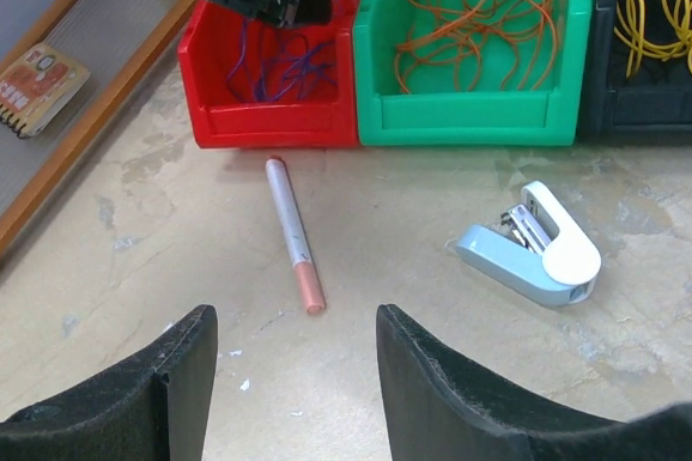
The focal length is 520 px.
breadth of the small blue-white stapler at (x=542, y=259): 4.5 cm
lens-to-small booklet at (x=24, y=97) distance: 47.1 cm
